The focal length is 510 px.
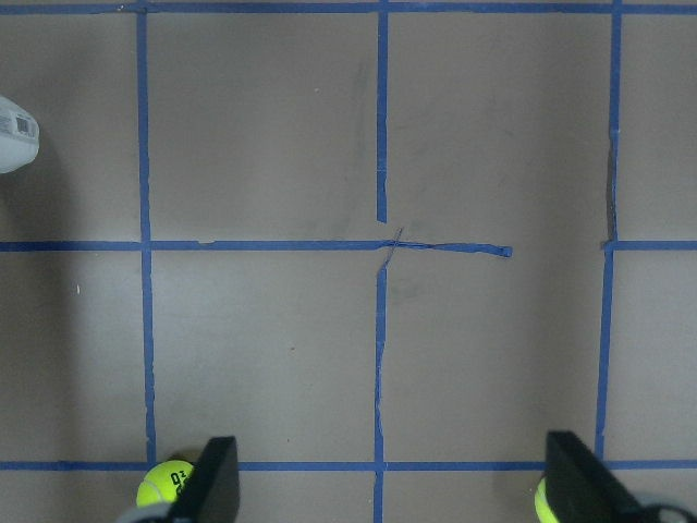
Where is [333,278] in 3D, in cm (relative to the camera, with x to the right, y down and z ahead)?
(-1.7, 1.6, 53.0)

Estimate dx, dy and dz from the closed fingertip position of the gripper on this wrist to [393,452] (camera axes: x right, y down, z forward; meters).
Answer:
(0.035, 0.147, 0.386)

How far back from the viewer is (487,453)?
21.54 inches

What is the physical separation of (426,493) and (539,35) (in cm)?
49.5

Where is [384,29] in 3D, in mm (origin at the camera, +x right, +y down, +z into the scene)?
(35, -235, 509)

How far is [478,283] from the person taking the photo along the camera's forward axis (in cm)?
53.2

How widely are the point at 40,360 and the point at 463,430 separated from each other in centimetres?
45.7

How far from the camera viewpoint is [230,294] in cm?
53.0

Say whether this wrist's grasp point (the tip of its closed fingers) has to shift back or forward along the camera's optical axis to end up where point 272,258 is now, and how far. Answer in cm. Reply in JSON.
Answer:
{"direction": "forward", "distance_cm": 36.7}

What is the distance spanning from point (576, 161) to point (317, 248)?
0.283 metres

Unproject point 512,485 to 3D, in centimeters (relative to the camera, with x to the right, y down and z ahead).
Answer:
(17.7, 24.2, 55.0)

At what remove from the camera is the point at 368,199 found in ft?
1.717

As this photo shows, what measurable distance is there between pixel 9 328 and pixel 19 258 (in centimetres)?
7.5

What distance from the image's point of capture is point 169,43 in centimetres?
50.8

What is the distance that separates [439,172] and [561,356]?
235 mm

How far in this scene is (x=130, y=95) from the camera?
0.511 meters

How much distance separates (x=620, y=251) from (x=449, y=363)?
8.44 inches

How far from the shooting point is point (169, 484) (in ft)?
1.610

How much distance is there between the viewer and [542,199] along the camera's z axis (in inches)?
20.66

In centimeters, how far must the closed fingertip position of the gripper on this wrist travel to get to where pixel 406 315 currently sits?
37.7

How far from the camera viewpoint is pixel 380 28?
20.02 inches

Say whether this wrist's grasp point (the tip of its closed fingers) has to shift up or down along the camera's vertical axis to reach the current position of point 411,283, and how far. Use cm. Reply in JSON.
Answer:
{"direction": "up", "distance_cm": 3.6}
